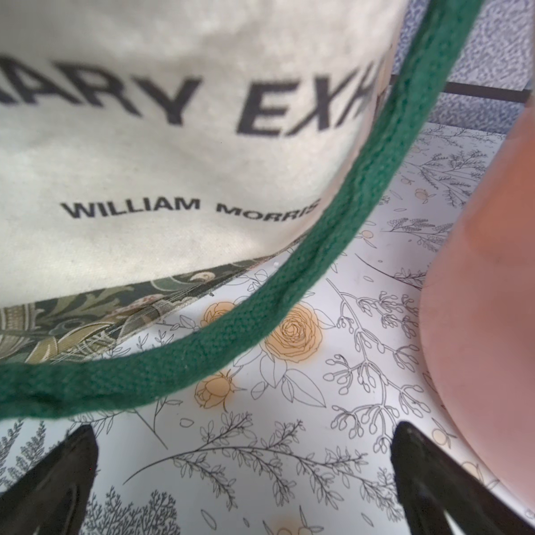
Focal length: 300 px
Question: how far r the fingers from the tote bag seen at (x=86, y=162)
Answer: 8.5 cm.

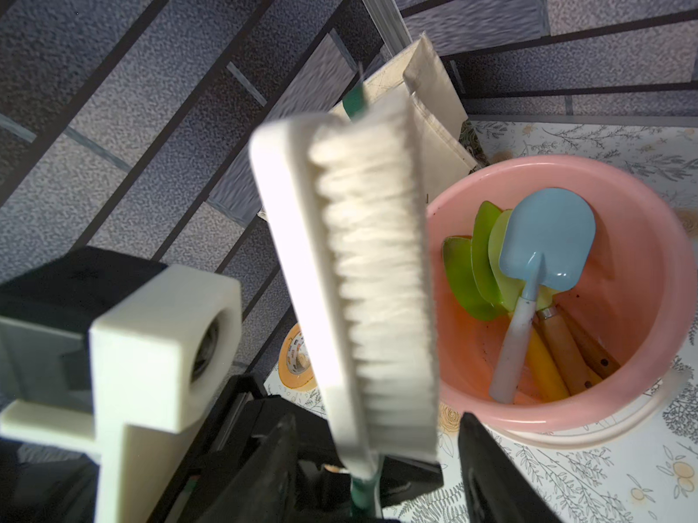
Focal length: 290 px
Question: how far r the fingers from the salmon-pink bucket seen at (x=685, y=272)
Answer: 20.4 cm.

